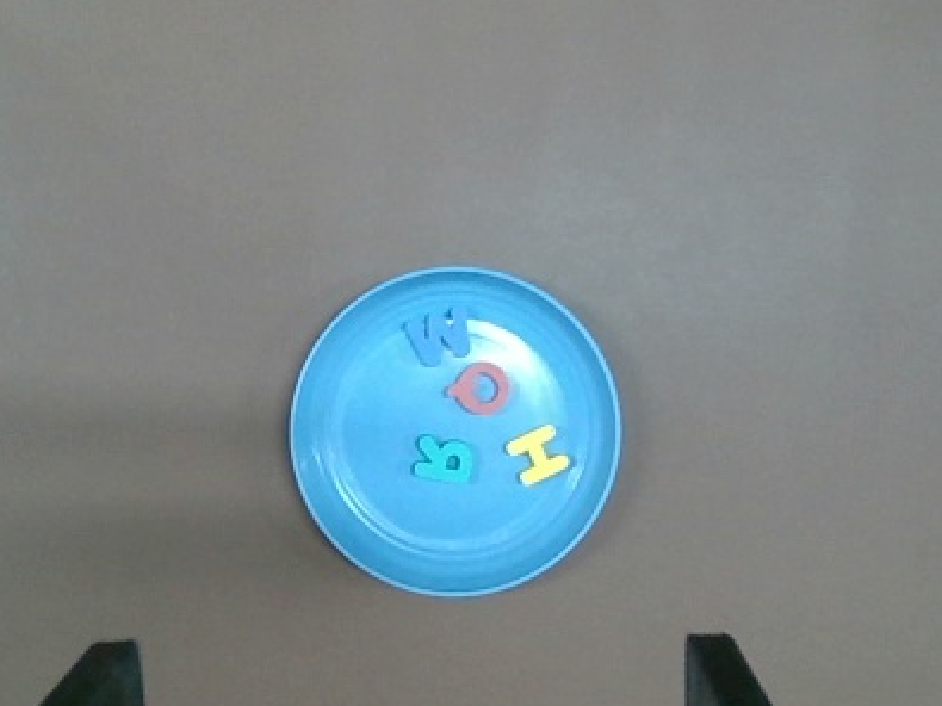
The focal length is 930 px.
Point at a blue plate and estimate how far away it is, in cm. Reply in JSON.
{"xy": [454, 404], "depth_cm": 57.0}
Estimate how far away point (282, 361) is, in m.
0.574
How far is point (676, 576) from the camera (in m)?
0.575
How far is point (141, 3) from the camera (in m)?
0.574
